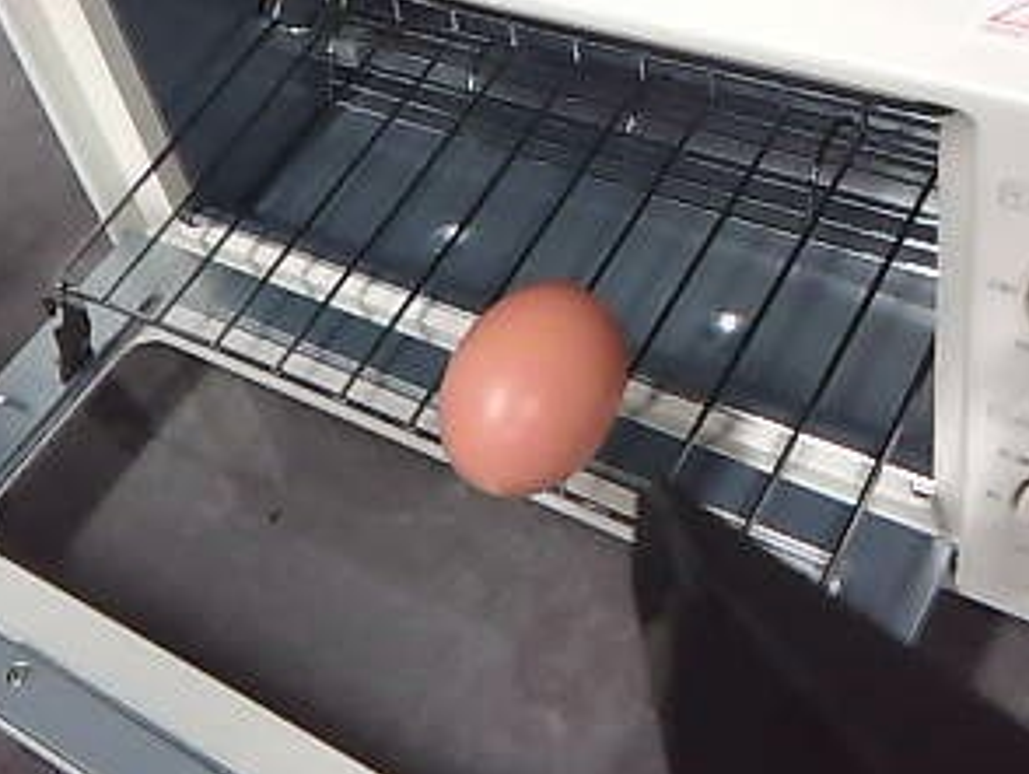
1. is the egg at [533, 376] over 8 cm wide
No
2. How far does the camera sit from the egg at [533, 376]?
Looks like 398 mm.
